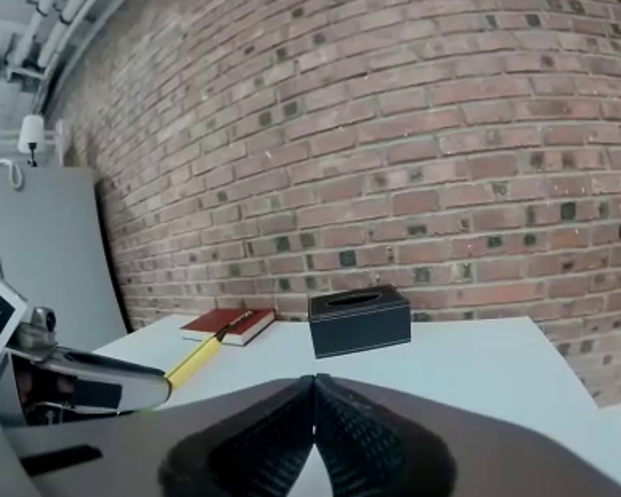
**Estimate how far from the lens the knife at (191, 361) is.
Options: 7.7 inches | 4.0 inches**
7.7 inches

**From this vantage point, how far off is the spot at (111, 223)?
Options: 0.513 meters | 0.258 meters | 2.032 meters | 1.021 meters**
1.021 meters

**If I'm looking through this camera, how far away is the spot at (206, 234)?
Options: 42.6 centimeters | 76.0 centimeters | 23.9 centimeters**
76.0 centimeters

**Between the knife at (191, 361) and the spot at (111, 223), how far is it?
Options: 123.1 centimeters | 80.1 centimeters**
123.1 centimeters

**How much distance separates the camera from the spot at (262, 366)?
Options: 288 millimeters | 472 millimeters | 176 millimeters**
472 millimeters

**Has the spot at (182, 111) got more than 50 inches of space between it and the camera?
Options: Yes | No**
No

